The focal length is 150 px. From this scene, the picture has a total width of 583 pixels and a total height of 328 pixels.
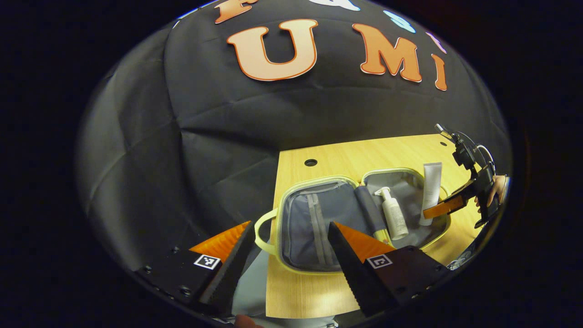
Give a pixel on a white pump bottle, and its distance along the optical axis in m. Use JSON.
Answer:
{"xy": [393, 214], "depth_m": 0.308}

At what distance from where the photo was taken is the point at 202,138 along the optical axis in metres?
0.581

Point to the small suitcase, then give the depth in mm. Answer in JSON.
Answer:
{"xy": [284, 207], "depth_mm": 407}

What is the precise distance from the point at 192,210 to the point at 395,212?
2.724 feet

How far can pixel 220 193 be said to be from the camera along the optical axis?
71.3cm

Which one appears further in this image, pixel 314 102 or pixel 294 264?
pixel 314 102

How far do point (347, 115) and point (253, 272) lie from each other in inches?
55.12

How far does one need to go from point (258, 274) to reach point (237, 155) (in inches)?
42.49

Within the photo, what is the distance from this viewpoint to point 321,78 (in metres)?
0.454

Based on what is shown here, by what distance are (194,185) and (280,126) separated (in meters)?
0.534

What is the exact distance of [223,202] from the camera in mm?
737

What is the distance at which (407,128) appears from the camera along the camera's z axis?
599 millimetres

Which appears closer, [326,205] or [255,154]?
[326,205]

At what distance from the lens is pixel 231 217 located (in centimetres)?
79.2

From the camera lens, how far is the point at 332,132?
642 mm

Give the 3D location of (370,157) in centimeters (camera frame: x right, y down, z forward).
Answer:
(36.7, -4.8, 60.0)

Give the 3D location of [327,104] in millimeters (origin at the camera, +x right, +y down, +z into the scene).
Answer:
(151, -295, 543)

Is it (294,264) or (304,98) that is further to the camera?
(304,98)

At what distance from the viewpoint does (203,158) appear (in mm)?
614
